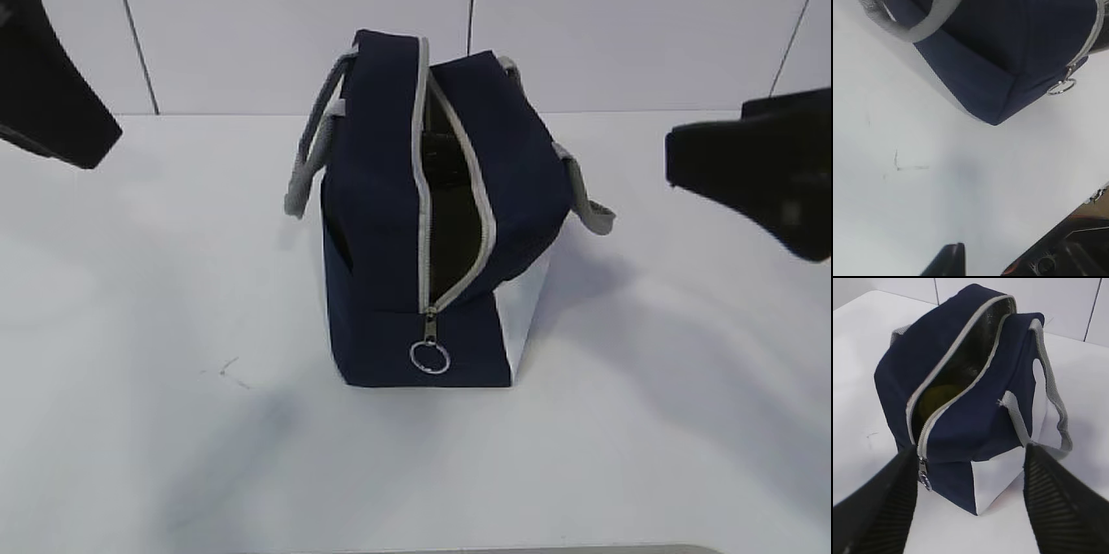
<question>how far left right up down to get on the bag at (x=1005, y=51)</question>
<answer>left by 3 mm, up by 55 mm</answer>
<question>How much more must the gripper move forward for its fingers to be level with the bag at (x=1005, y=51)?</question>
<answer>172 mm</answer>
